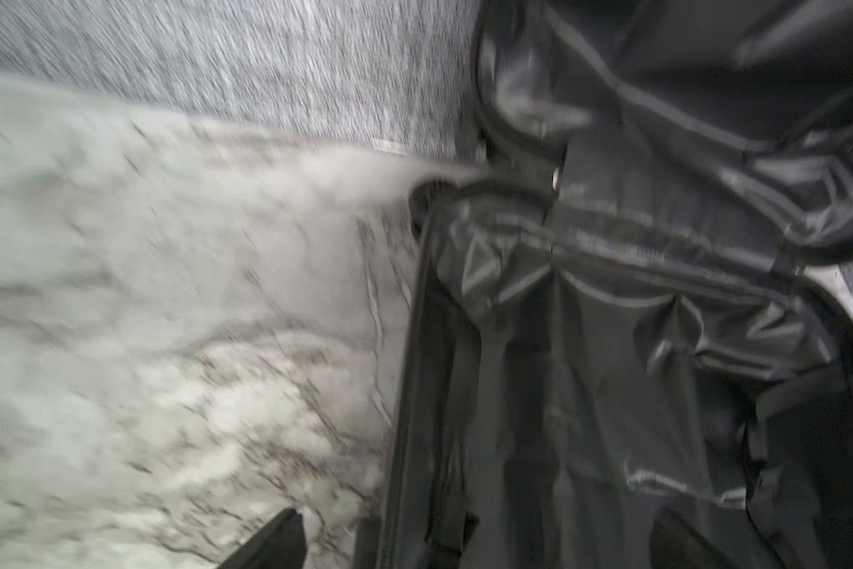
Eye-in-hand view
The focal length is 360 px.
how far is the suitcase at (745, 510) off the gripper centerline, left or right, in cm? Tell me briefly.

It comes to 26.5 cm to the right.

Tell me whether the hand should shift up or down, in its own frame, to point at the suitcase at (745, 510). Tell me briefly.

Move down.

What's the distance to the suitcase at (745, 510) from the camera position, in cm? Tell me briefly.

Close to 34.7 cm.

